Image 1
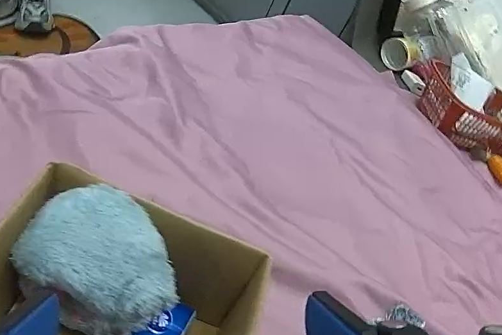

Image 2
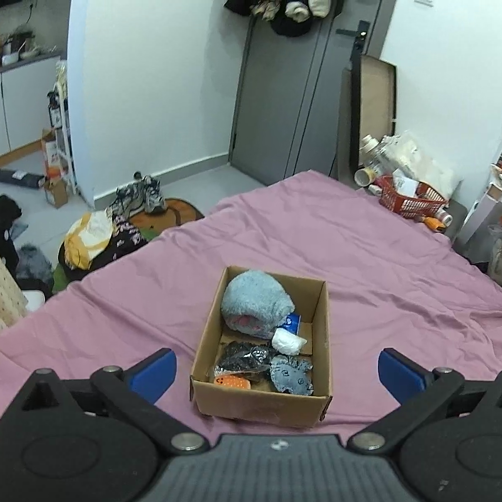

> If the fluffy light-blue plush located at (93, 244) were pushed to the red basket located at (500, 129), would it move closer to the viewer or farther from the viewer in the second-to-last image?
Farther.
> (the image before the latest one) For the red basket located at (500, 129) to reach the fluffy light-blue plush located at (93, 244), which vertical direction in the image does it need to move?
Down.
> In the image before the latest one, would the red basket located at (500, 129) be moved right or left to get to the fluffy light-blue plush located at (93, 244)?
Left.
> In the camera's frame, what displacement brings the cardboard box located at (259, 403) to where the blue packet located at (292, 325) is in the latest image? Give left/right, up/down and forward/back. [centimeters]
Right by 3.9 cm, then up by 6.3 cm, then forward by 14.2 cm.
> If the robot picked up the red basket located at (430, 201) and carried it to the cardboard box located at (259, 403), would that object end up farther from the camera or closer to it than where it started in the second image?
Closer.
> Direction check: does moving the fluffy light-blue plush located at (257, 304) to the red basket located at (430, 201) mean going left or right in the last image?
Right.
